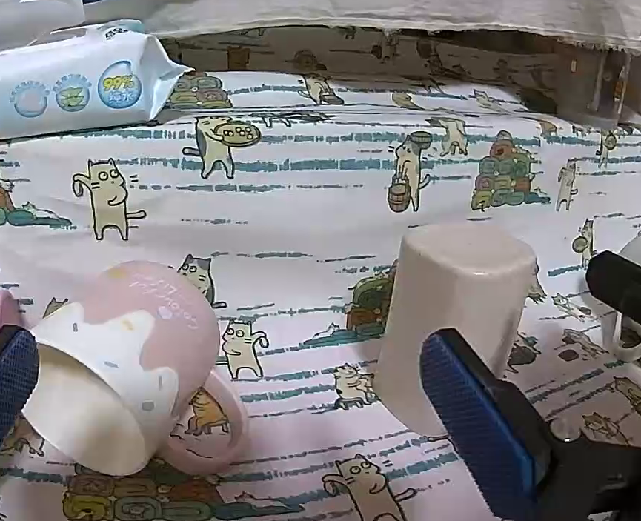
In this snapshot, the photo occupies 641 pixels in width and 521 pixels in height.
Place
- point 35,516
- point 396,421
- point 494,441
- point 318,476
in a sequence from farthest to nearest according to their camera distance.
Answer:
point 396,421 > point 318,476 > point 35,516 > point 494,441

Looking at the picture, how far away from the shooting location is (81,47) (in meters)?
0.197

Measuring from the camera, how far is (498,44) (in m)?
0.497

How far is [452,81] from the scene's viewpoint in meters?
0.435

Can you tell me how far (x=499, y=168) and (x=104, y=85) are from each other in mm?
294

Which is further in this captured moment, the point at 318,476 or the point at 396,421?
the point at 396,421

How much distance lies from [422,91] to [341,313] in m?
0.218

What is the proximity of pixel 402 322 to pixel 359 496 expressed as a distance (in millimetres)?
94

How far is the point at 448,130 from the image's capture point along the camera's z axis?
1.022 ft

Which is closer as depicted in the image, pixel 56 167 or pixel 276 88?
pixel 56 167

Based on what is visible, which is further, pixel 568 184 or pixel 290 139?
pixel 568 184

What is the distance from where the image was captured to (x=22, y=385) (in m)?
0.092

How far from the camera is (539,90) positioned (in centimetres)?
48.3

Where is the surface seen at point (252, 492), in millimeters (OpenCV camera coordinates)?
(-27, 114, 200)

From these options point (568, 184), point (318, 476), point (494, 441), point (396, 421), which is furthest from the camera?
point (568, 184)

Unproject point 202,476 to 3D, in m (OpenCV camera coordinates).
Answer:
(-0.053, 0.109, 0.204)

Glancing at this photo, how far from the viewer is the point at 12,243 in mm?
230

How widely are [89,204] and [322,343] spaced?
18.3cm

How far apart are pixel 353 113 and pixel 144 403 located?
9.56 inches

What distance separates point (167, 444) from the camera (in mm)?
190

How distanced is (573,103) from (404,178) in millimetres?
237

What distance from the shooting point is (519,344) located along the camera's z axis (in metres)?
0.327

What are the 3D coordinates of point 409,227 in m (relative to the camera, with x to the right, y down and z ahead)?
(0.065, -0.023, 0.328)
